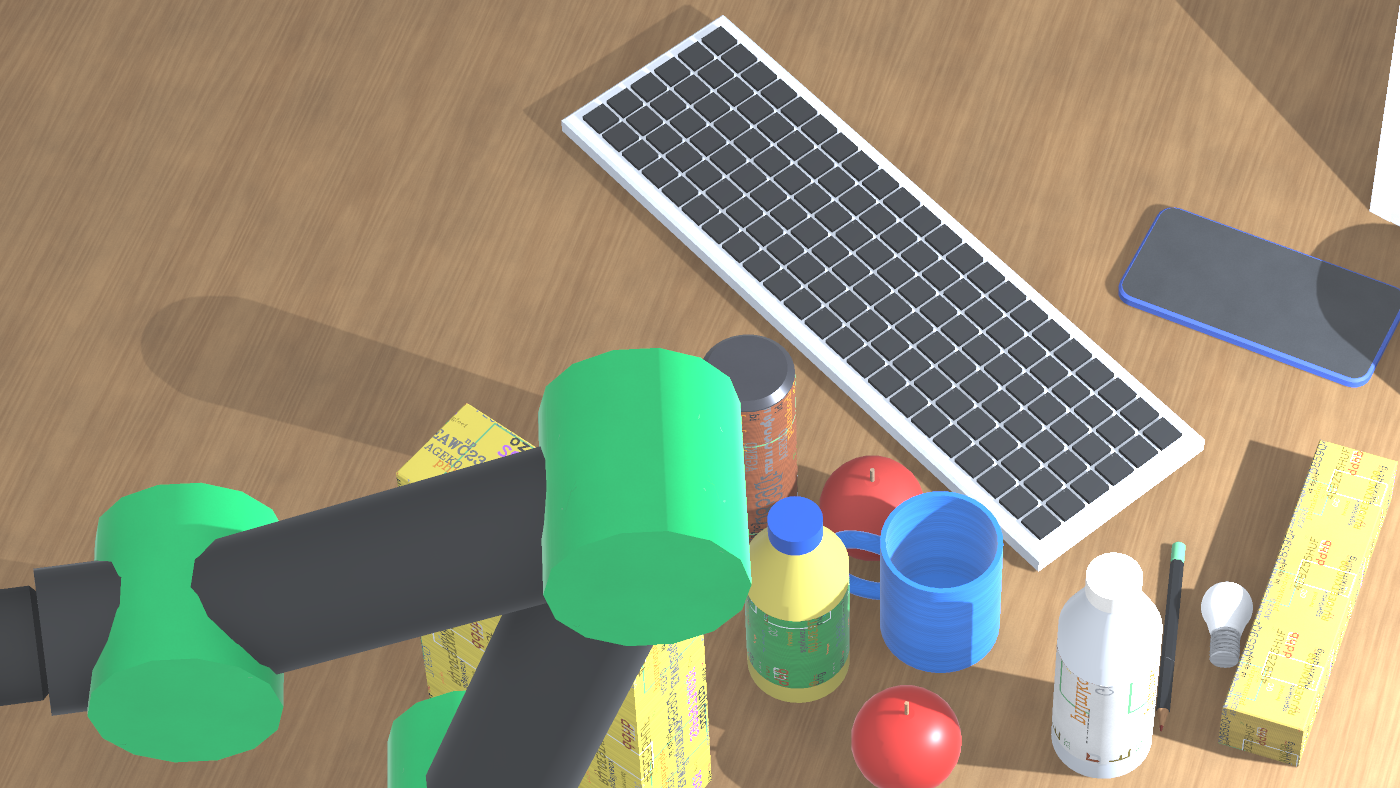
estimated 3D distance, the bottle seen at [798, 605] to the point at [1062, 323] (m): 0.3
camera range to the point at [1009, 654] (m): 2.5
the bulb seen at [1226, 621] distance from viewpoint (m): 2.5
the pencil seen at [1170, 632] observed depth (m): 2.5
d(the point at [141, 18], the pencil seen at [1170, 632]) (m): 0.8
